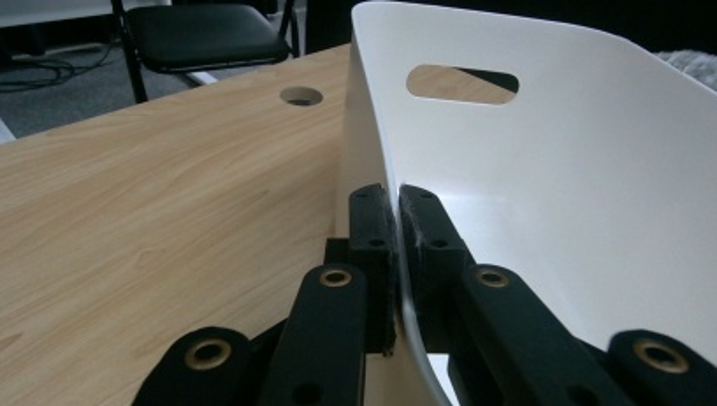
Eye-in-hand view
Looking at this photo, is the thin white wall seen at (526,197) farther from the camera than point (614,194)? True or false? true
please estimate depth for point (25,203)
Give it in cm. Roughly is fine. 27 centimeters
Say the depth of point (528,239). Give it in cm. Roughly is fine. 30 centimeters
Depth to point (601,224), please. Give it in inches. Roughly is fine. 10 inches
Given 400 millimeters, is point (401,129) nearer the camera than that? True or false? true
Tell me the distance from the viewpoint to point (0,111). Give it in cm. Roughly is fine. 135 centimeters
